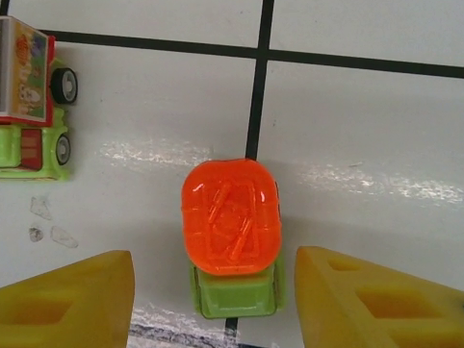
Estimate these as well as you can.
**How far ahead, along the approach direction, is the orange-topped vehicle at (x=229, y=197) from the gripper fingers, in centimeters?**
1.0 cm in the pointing direction.

